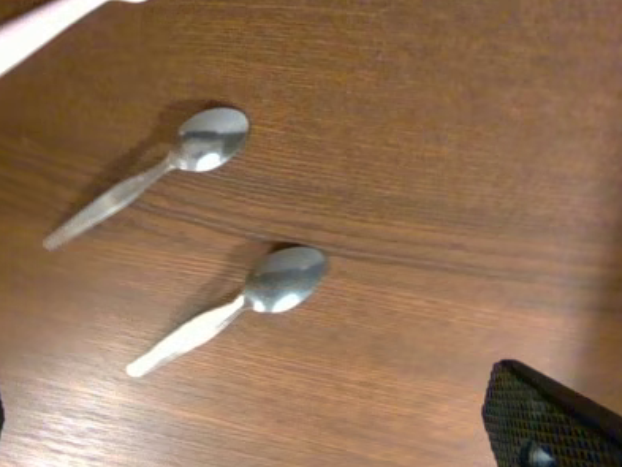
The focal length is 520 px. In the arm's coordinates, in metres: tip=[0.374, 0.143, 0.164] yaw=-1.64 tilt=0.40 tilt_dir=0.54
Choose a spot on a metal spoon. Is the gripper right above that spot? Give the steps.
Metal spoon: pixel (285, 277)
Spot straight below the gripper: (324, 233)
Gap right in the picture ≈ -0.018 m
Gap up in the picture ≈ -0.022 m
Picture right, in the arm's axes = (cos(yaw), sin(yaw)) = (cos(-1.64), sin(-1.64)) = (-0.069, -0.998)
Picture up, in the arm's axes = (-sin(yaw), cos(yaw)) = (0.998, -0.069)
Move = gap right · picture right + gap up · picture up = -0.018 · (-0.069, -0.998) + (-0.022) · (0.998, -0.069) = (-0.021, 0.019) m
New position = tip + move = (0.374, 0.143) + (-0.021, 0.019) = (0.353, 0.162) m
Distance to move = √((-0.021)² + 0.019²) = 0.028 m
Lined up (within 0.02 m)? 0.028 ≥ 0.02, so no
